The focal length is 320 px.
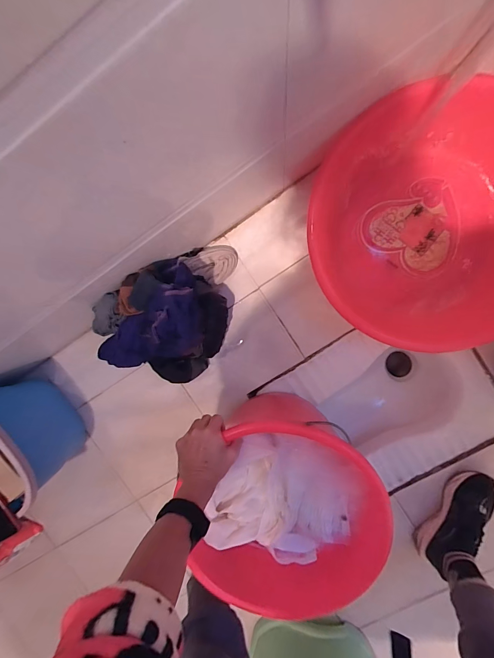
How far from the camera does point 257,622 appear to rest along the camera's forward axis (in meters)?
0.934

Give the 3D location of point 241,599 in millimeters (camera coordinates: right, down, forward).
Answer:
(-9, 457, 548)

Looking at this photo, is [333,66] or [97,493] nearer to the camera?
[333,66]

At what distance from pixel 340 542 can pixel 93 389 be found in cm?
68.5

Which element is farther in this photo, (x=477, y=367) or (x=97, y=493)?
(x=97, y=493)

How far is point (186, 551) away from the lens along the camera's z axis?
1.299ft

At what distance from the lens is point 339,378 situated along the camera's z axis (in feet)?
2.653

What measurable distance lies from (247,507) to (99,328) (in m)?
0.465

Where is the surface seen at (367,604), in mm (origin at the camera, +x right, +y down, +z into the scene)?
(335, 768, 904)

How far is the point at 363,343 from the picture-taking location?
0.815 metres

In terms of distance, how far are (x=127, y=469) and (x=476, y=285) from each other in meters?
1.067

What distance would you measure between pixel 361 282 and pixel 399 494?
0.596 meters

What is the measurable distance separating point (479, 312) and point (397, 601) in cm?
81.3

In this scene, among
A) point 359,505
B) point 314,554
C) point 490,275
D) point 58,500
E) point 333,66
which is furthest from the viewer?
point 58,500

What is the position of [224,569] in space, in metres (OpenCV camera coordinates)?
(-0.039, 0.419, 0.565)

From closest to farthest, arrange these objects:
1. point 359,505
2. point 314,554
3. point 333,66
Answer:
point 333,66, point 359,505, point 314,554

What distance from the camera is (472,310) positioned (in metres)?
0.715

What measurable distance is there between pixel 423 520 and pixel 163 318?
33.05 inches

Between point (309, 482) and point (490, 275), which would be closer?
point (309, 482)

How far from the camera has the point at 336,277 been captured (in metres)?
0.731

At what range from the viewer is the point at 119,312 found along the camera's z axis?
0.653 m

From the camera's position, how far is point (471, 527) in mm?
738

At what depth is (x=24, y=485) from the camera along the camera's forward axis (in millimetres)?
648
